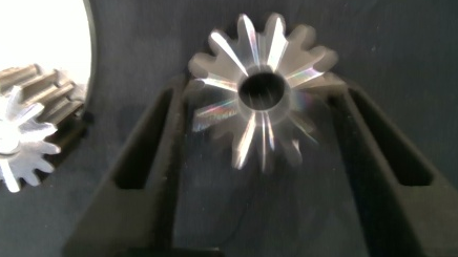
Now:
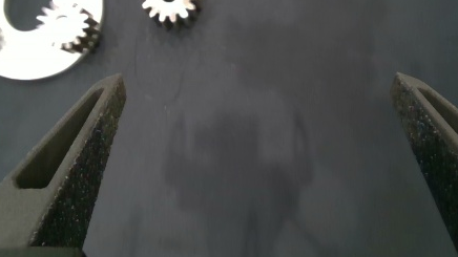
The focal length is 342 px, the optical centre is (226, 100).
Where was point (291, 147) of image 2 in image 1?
out of view
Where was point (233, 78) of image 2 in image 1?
[337, 224]
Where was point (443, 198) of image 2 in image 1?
on the gripper
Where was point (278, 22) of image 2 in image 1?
[452, 140]
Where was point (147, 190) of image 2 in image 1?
out of view
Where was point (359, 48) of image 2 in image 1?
out of view
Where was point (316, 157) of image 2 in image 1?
out of view
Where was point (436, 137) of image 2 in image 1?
on the gripper
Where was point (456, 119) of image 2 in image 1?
on the gripper
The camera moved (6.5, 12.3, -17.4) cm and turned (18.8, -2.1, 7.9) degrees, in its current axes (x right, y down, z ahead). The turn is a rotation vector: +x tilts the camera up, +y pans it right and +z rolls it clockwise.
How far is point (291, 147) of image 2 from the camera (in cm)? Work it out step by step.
Match in image 1: out of view, so can't triangulate
Estimated depth ≈ 30.9 cm
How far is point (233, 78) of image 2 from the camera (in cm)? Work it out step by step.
Match in image 1: (337, 224)
Lens distortion: small
With the camera's turn undone = (337, 224) rotated by (-18.8, 2.1, -7.9) degrees = (403, 354)
Disparity in y = 354 - 78 = 276 px
Pixels from centre = 354 - 100 = 254 px
Depth = (focal length × move down - pixels from centre × move ahead) / disparity = (342 × 12.3 - 254 × (-17.4)) / 276 = (4206.6 - (-4419.6)) / 276 = 8626.2 / 276 = 31.3 cm
